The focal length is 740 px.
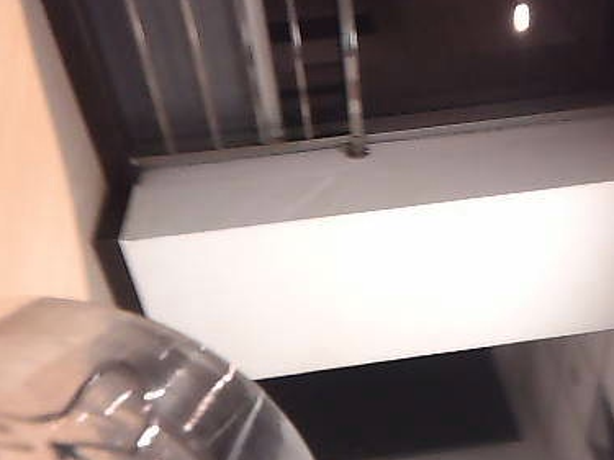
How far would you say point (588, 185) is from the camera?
3051 millimetres

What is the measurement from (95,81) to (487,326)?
2.08 meters

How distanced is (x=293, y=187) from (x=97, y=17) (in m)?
1.04

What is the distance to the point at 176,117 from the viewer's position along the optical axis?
3.46 metres

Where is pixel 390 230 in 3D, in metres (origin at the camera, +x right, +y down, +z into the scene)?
(0.356, -0.001, 3.171)

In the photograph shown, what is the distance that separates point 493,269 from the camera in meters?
3.30

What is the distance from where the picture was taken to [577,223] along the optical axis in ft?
10.37

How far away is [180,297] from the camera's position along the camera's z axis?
11.184 ft

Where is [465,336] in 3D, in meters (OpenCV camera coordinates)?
(0.770, 0.518, 3.547)

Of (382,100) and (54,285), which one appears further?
(382,100)

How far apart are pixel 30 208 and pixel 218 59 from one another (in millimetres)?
2783

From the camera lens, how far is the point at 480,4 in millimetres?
3132

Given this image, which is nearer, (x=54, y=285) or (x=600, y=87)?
(x=54, y=285)

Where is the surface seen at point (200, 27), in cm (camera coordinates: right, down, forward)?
(-43.5, -84.3, 321.0)

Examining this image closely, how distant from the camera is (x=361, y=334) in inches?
139.04

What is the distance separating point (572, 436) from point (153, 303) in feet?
9.57

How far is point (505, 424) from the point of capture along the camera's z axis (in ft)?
17.63

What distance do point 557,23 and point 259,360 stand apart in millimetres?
2080

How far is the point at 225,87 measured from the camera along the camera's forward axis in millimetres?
3364

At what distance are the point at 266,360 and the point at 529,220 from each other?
1434 mm
